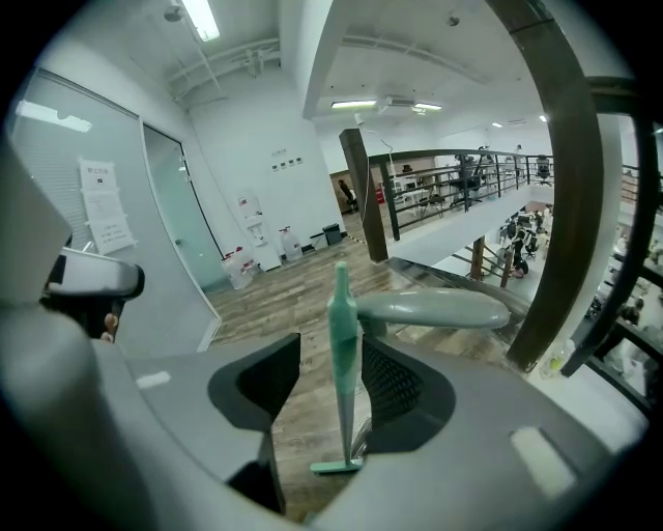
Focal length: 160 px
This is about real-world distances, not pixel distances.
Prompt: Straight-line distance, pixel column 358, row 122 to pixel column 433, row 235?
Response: Roughly 1.43 m in a straight line.

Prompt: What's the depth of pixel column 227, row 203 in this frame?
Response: The depth is 2.10 m.

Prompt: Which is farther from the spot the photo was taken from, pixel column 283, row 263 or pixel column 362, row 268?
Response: That's pixel column 283, row 263.

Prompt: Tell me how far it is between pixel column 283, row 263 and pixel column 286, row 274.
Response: ~0.47 m

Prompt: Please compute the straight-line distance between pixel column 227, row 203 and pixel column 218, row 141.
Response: That's roughly 1.03 m.

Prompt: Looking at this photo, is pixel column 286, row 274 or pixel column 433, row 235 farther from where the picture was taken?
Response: I think pixel column 286, row 274.

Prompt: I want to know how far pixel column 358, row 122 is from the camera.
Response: Its depth is about 1.18 m.

